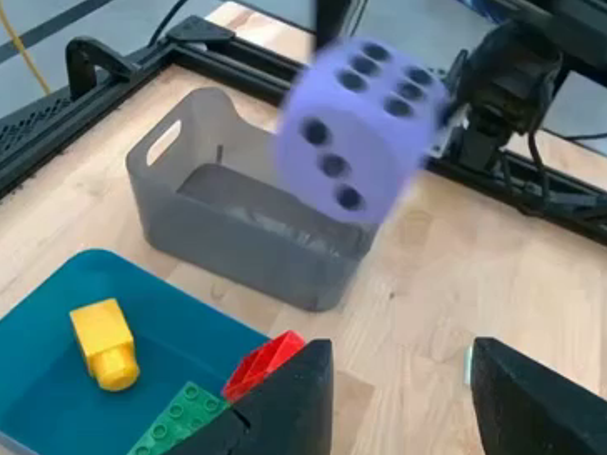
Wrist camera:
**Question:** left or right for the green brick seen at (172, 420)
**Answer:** Left.

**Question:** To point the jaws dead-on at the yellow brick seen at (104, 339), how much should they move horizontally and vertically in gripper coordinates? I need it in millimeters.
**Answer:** Go 172 mm left and 114 mm down.

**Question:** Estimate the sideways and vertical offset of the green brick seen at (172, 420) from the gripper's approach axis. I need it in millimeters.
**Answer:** It's 123 mm left and 159 mm down.

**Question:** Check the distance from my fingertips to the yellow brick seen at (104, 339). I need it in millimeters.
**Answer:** I estimate 302 mm.

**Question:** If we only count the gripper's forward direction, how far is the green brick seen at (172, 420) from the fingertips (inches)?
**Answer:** Roughly 7.6 in.

